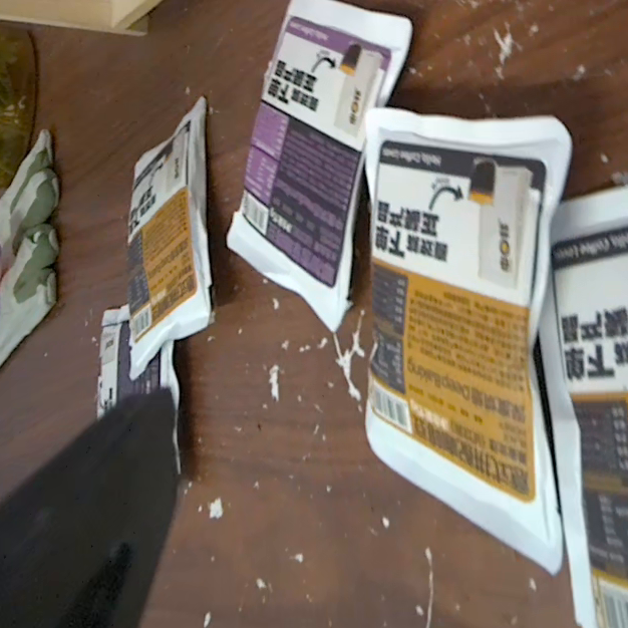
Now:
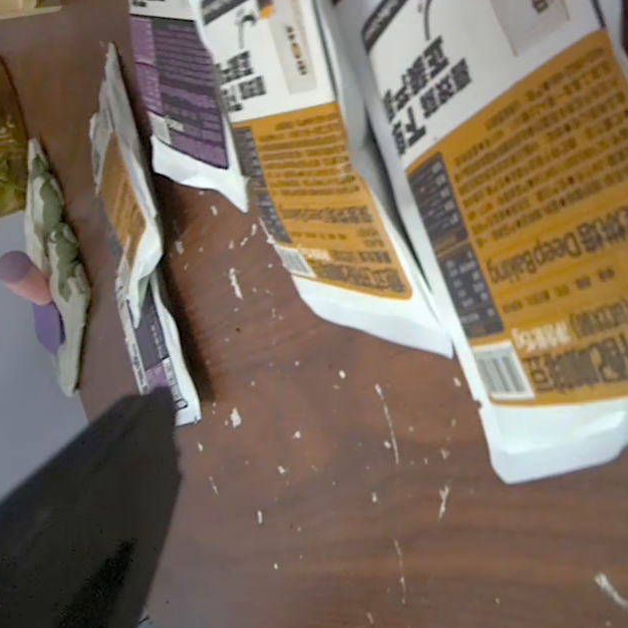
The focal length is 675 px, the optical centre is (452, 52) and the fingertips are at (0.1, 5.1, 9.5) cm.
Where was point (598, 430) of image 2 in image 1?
out of view
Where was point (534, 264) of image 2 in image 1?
out of view
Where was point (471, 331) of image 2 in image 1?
[604, 566]
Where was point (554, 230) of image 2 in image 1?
out of view
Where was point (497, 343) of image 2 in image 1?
out of view
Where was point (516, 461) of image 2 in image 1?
out of view
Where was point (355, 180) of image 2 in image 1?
[522, 380]
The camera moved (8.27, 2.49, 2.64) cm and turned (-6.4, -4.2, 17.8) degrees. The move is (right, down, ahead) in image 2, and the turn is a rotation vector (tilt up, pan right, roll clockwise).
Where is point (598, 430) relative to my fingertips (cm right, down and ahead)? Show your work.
Same point in image 1: out of view, so can't triangulate
Estimated depth ≈ 13.1 cm
Right of the camera ≈ 2.8 cm
Down from the camera ≈ 6.8 cm
From the fingertips = (right, down, depth) - fingertips = (2.8, 6.8, 13.1) - (0.1, 5.1, 9.5) = (2.7, 1.7, 3.6) cm
If I closed now, would that point be between the fingertips? no
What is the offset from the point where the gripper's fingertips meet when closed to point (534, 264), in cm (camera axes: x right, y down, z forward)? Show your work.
Same point in image 1: out of view, so can't triangulate
Estimated depth ≈ 13.6 cm
Right of the camera ≈ 1.6 cm
Down from the camera ≈ 4.0 cm
From the fingertips = (right, down, depth) - fingertips = (1.6, 4.0, 13.6) - (0.1, 5.1, 9.5) = (1.5, -1.1, 4.1) cm
If I closed now, would that point be between the fingertips? no
